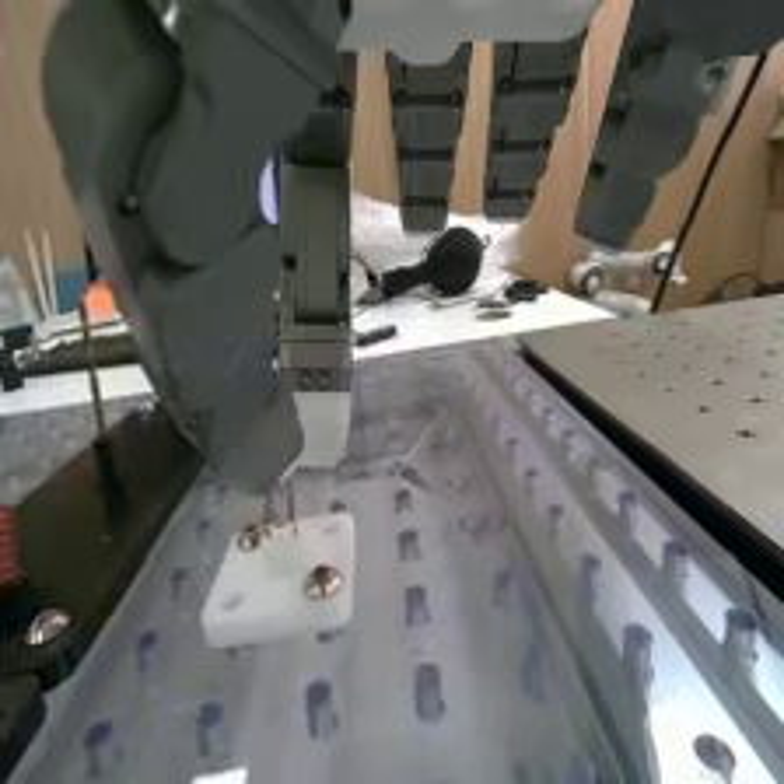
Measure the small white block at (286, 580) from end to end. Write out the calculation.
Physical span ≈ 4.0 cm
Edges: (207, 596), (351, 567)
Span in the image = √((351 − 207)² + (596 − 567)²) = 147 px
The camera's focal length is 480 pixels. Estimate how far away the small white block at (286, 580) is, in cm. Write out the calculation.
Depth = focal length × physical span / span in the image = 480 × 4.0 / 147 = 13.1 cm
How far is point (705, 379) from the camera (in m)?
0.243
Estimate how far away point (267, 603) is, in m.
0.128
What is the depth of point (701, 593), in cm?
12.2
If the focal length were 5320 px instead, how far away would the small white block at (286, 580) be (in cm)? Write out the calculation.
Depth = focal length × physical span / span in the image = 5320 × 4.0 / 147 = 144.8 cm
